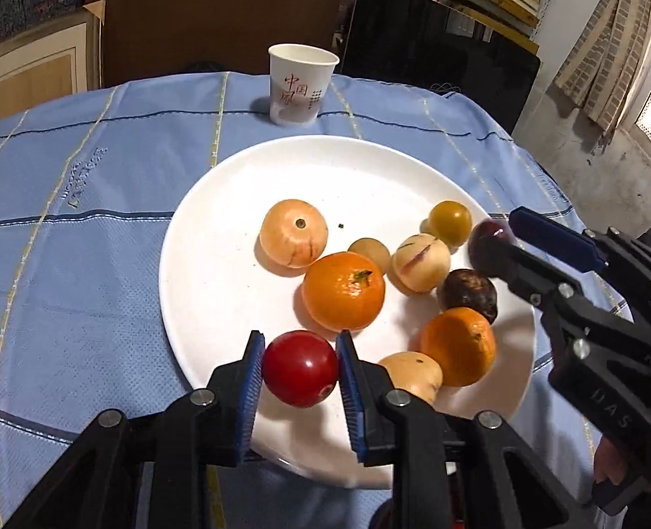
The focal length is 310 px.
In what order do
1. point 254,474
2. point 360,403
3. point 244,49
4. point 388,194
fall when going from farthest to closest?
1. point 244,49
2. point 388,194
3. point 254,474
4. point 360,403

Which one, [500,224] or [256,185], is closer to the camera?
[500,224]

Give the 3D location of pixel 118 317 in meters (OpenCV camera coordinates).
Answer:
(-0.124, 0.032, 0.153)

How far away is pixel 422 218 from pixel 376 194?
4.5cm

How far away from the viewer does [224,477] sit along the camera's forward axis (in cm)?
12.1

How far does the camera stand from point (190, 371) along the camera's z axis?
0.116 meters

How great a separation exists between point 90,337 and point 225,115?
0.266 metres

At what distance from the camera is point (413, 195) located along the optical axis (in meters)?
0.257

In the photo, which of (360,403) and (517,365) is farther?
(517,365)

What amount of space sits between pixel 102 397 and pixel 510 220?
245 millimetres

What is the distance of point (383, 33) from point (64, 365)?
119.1 centimetres

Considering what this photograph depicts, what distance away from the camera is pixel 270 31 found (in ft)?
2.680

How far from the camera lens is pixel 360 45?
88.2 centimetres

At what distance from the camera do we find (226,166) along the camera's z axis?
0.196 m

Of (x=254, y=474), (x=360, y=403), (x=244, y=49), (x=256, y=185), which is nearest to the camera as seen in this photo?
(x=360, y=403)

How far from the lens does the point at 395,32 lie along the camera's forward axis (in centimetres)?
84.1

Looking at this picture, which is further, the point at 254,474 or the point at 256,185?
the point at 256,185

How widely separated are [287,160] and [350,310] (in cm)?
13.4

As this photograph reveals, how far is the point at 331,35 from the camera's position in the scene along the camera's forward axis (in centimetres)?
88.1

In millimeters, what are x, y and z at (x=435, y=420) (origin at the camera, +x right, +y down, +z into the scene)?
(29, 39, 67)

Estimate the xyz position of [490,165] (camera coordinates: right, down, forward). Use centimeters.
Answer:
(23.4, -13.7, 36.9)

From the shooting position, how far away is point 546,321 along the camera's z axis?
0.096 m

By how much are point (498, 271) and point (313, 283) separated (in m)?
0.091
